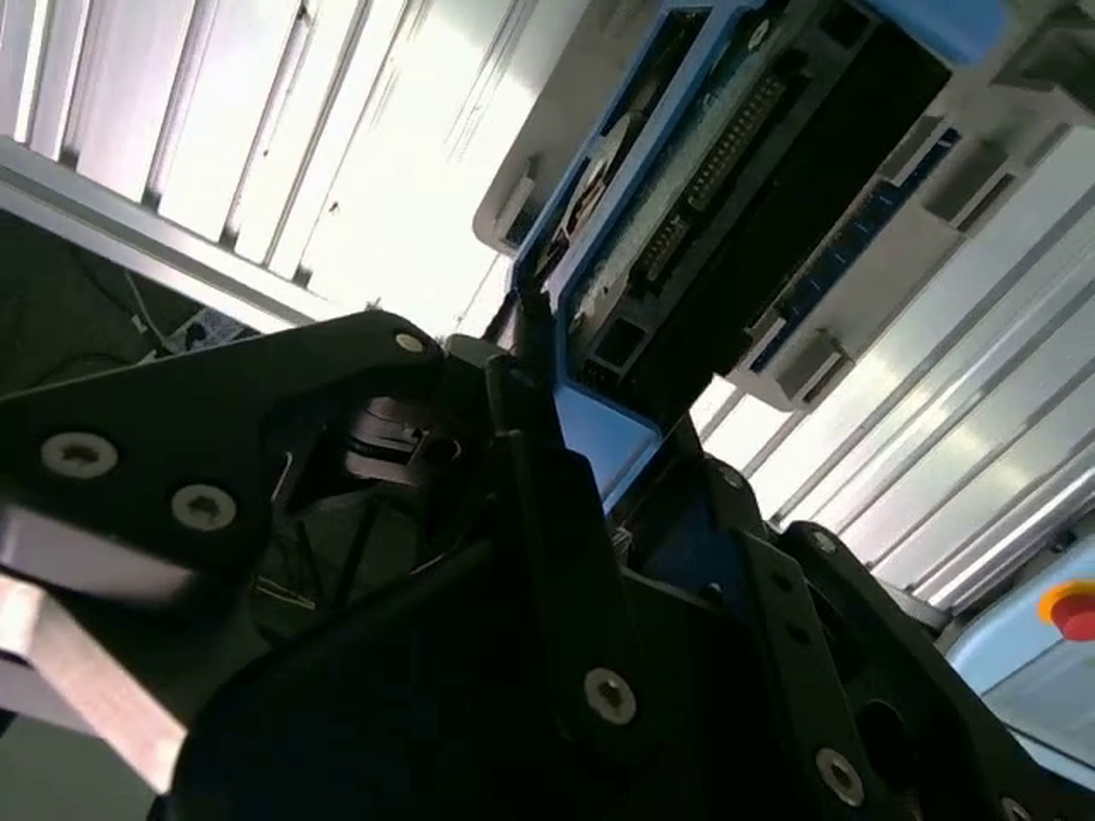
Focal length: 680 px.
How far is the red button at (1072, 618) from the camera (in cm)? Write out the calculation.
Actual size ≈ 2.7 cm
Edge pixels: (1072, 594), (1072, 640)
Apparent size = 640 - 594 = 46 px
Depth = focal length * actual size / apparent size = 680 * 2.7 / 46 = 39.9 cm
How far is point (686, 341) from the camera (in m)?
0.111
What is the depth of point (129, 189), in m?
0.331
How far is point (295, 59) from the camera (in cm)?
30.3
